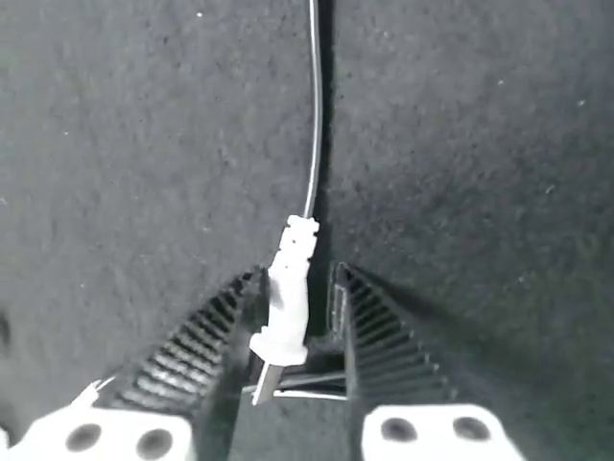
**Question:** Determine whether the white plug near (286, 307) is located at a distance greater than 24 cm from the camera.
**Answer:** no

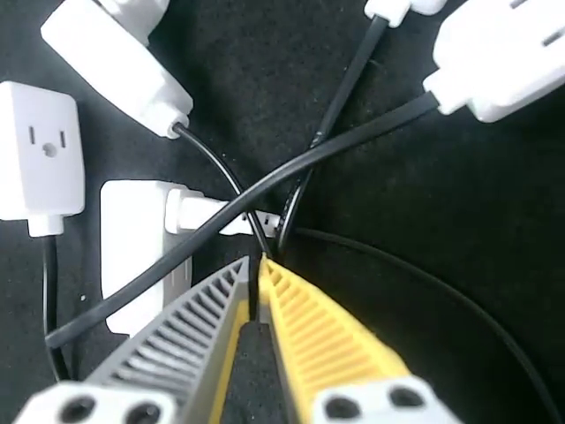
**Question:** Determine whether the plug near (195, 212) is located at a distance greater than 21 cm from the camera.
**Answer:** no

